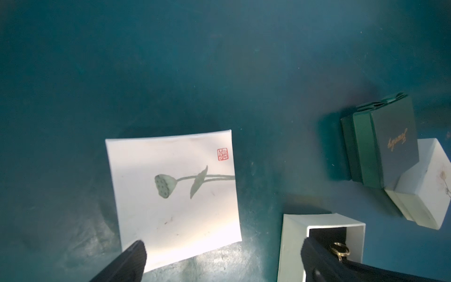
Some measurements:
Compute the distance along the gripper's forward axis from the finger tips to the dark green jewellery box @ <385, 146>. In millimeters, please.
96mm
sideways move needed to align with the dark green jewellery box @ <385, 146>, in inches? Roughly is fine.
Right by 7in
